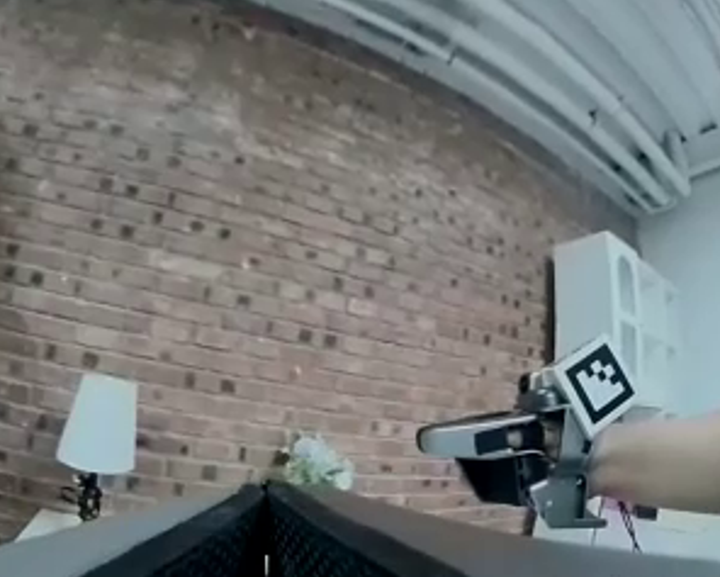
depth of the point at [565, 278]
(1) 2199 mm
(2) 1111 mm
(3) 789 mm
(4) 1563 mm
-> 4
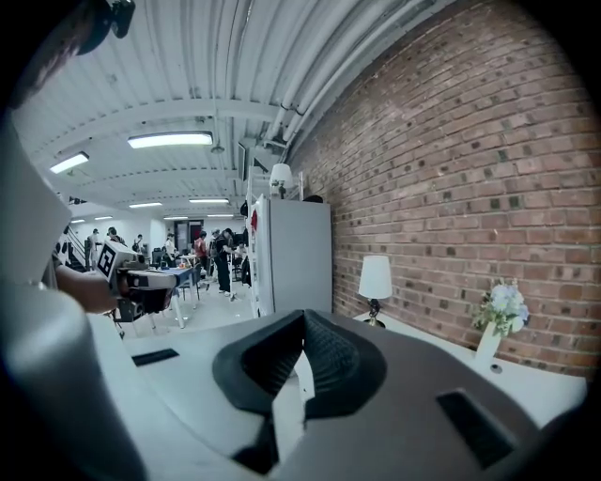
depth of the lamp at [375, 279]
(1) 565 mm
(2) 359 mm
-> 1
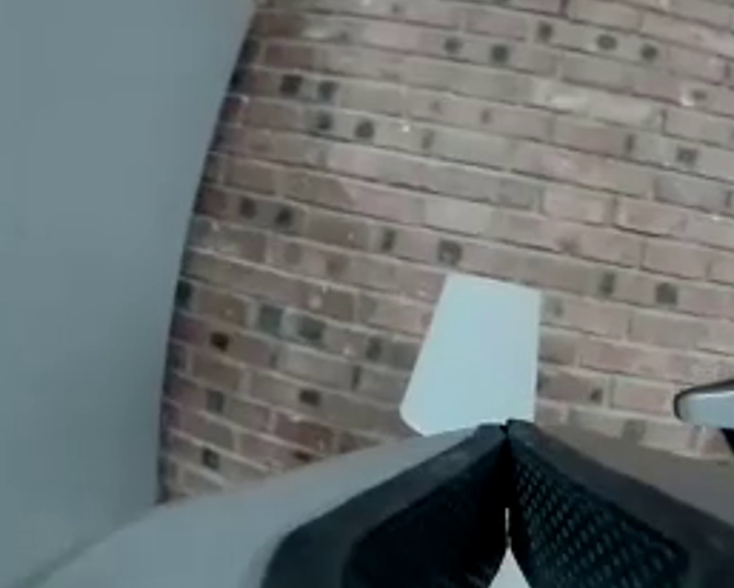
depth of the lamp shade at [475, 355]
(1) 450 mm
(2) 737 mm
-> 1
